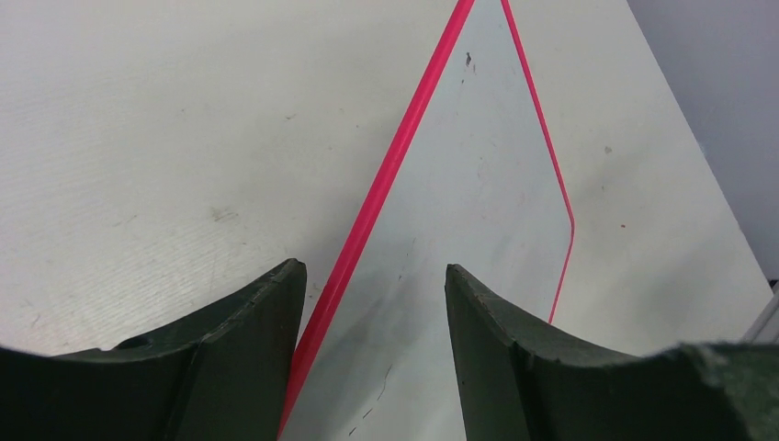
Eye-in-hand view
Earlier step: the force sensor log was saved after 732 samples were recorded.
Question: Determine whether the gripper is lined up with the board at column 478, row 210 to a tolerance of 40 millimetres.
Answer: no

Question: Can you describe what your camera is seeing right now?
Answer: Two black gripper fingers reach in from the bottom of the view, over a pale, scuffed surface. Between and beyond them is a flat whitish panel with a pinkish-red edge. A darker grey area shows in the upper right corner.

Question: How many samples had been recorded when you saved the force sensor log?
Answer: The log was saved after 732 samples.

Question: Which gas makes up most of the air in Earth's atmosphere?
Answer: Nitrogen makes up most of Earth's atmosphere.

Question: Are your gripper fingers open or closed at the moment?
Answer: They are open, with a clear gap between them.

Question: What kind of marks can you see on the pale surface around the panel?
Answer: It has small dark specks and smudges scattered over it.

